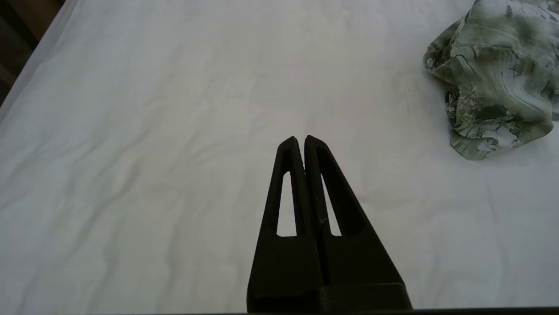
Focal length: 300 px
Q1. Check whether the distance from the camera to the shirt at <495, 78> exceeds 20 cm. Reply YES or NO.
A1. YES

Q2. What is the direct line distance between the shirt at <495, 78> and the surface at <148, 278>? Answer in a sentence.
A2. I'd say 38.4 cm.

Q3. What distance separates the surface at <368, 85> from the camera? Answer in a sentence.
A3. The surface at <368, 85> sits about 39.0 cm away.

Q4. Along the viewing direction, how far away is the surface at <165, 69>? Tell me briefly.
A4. 39.6 cm or so.

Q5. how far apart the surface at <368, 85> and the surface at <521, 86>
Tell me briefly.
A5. Close to 15.8 cm.

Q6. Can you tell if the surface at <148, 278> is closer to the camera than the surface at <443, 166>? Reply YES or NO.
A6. YES

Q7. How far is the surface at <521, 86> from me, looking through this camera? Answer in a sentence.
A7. That's 30.9 cm.

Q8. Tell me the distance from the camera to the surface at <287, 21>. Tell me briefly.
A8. Around 45.7 cm.

